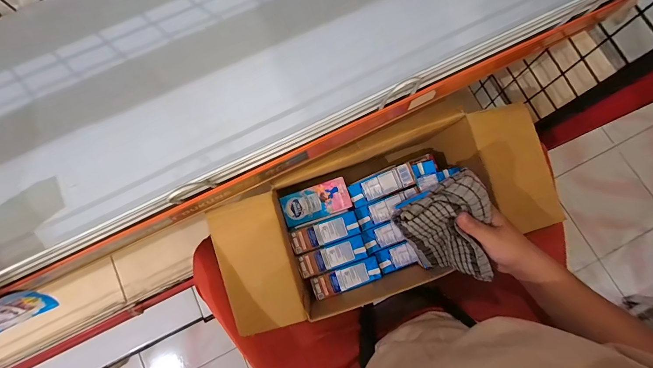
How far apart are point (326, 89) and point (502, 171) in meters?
0.281

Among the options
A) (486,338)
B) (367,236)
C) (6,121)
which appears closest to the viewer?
(486,338)

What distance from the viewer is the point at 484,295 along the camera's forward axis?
48.2cm

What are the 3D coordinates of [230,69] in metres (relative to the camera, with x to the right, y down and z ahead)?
(-0.110, -0.131, 0.361)

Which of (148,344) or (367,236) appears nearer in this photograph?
(367,236)

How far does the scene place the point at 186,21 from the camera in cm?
37.3

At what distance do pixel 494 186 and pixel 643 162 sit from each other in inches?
43.42

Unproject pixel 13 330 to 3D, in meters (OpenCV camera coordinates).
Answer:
(-0.554, 0.260, 0.556)

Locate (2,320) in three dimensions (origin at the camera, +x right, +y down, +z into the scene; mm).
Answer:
(-378, 160, 366)

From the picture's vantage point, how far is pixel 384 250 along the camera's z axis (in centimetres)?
51.6

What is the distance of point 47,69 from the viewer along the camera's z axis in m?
0.364

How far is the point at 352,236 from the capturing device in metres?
0.504

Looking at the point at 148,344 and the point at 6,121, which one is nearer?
the point at 6,121

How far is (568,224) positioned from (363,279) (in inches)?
38.08

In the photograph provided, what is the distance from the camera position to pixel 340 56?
1.214 ft

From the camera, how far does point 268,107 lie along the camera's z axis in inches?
14.27

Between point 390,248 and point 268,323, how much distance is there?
22.1 cm

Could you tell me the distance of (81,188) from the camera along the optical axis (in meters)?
0.340

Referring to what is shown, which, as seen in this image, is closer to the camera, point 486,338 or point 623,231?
point 486,338

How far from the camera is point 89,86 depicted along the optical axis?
0.358 meters

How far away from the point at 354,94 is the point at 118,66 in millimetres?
274

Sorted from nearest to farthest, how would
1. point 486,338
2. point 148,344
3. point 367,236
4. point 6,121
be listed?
point 486,338
point 6,121
point 367,236
point 148,344

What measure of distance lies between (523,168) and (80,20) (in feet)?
2.143
